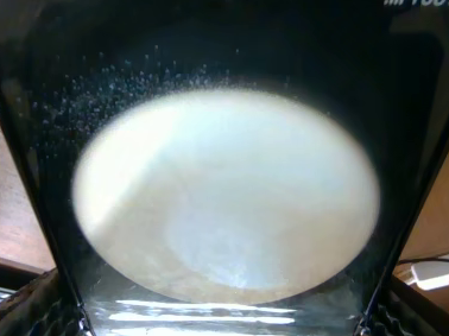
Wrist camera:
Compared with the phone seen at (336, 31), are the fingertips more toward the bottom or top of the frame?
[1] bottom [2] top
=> 1
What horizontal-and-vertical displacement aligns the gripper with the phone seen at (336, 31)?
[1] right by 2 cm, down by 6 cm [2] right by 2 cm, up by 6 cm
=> 2
